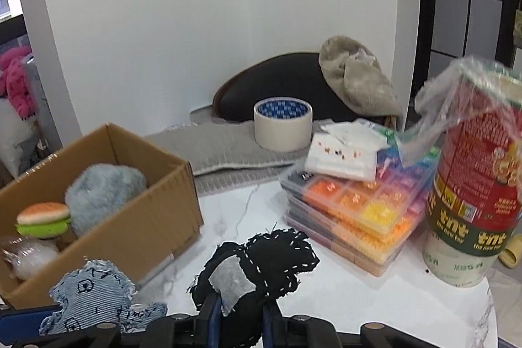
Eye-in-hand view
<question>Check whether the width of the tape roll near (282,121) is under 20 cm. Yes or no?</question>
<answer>Yes</answer>
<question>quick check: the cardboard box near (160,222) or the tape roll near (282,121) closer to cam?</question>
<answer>The cardboard box</answer>
